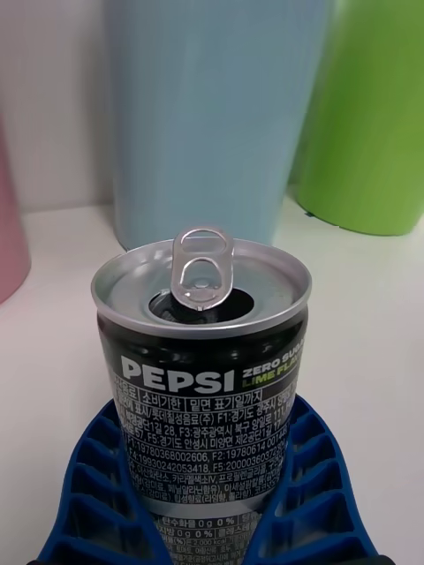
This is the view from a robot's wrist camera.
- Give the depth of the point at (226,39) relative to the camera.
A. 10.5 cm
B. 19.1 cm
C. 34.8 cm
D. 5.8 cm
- B
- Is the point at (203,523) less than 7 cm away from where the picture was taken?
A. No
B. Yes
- A
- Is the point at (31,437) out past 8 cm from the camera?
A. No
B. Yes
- B
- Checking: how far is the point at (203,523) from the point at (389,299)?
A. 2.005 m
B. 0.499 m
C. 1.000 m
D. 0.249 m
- D
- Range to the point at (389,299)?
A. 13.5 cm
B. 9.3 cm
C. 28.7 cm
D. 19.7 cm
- C
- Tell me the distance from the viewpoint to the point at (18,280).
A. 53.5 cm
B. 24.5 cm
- B
